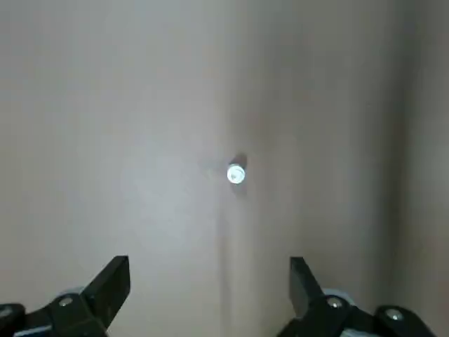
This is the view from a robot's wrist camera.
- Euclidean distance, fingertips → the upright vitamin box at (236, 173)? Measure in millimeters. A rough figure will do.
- 356 mm
